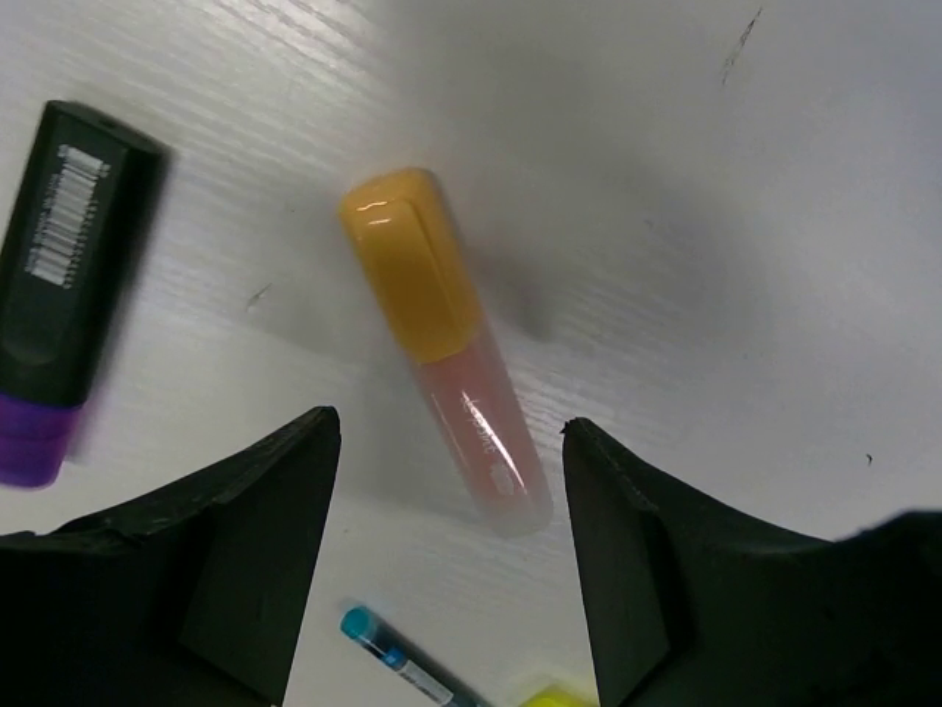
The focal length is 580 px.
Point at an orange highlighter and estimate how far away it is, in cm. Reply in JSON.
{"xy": [393, 217], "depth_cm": 13.2}
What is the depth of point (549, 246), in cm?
15.3
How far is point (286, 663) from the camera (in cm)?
11.1
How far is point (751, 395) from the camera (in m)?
0.180
